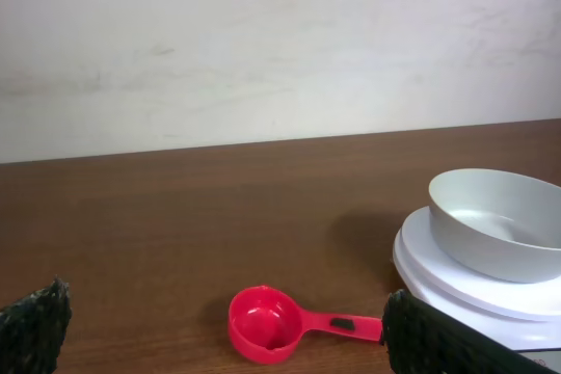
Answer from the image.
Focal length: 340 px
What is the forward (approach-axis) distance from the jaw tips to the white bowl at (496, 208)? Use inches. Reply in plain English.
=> The along-axis distance from the fingertips to the white bowl at (496, 208) works out to 8.5 inches.
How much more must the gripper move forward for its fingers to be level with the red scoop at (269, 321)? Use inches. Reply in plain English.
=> For the fingertips to be even with the red scoop at (269, 321), the arm must advance 5.2 inches.
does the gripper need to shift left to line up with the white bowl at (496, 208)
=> No.
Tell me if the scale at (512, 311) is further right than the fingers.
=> Yes.
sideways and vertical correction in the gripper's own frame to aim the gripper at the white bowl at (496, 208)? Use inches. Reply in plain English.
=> The sideways and vertical offset from the gripper's axis to the white bowl at (496, 208) is 10.2 inches to the right and 3.5 inches down.
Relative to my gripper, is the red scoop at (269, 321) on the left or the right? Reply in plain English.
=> To reach the red scoop at (269, 321), the hand has to go right.
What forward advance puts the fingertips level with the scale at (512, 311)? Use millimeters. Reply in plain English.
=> Along where the gripper points, the separation between its tips and the scale at (512, 311) is 113 millimeters.
